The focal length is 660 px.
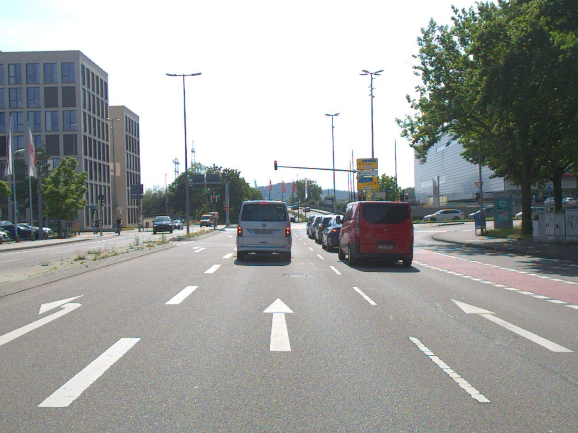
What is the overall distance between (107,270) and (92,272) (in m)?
0.74

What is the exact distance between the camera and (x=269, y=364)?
22.2 feet

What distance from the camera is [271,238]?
2157 cm

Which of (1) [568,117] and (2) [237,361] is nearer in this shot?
(2) [237,361]

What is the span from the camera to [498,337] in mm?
8343

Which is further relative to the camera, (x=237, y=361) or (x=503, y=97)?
(x=503, y=97)

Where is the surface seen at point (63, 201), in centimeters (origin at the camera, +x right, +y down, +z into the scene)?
(-2028, -131, 5961)

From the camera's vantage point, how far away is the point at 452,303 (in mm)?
11581

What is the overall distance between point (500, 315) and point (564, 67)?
1618 cm

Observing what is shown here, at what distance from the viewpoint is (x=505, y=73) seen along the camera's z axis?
25.0 m

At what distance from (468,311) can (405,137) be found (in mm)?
32839

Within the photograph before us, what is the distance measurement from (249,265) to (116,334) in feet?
37.7

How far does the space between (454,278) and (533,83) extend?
11247 millimetres

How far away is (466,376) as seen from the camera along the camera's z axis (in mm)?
6517

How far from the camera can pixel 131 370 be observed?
658 cm

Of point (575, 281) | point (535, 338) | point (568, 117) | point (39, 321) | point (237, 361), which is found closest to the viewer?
point (237, 361)

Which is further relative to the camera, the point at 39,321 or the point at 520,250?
the point at 520,250

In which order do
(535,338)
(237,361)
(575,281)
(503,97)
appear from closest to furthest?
1. (237,361)
2. (535,338)
3. (575,281)
4. (503,97)

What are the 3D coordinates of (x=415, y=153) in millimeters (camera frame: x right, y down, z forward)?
(7795, -3720, 40892)

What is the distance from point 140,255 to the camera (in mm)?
24116

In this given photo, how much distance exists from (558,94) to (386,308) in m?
21.8

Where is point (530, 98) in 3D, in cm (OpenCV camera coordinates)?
(1026, -481, 2823)

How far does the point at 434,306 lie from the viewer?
11.2 metres
